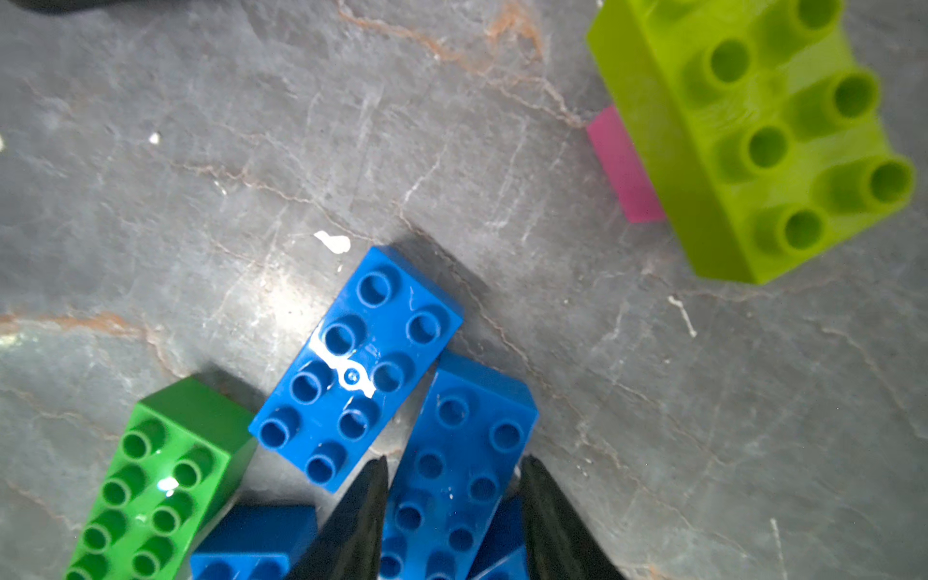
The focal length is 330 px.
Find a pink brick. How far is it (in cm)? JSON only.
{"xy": [626, 166], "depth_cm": 9.2}
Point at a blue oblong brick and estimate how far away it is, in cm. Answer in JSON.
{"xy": [468, 401], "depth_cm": 9.0}
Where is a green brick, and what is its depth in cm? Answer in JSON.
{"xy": [150, 477], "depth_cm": 9.8}
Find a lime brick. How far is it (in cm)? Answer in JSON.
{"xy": [753, 140], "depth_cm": 6.4}
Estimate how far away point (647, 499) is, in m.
0.114
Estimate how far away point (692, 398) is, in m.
0.109
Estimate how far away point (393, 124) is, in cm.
10.2
